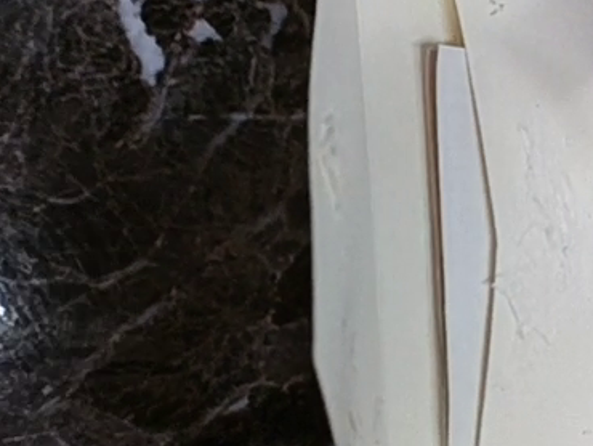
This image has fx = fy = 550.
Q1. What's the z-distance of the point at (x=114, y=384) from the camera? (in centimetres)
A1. 11.5cm

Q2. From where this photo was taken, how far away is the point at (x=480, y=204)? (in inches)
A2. 4.8in

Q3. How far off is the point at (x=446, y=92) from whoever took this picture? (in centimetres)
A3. 12.3cm

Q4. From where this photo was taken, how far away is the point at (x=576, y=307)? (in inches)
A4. 5.1in

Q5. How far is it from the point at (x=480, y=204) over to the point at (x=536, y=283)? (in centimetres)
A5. 2.6cm

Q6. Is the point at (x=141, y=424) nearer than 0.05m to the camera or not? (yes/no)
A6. No

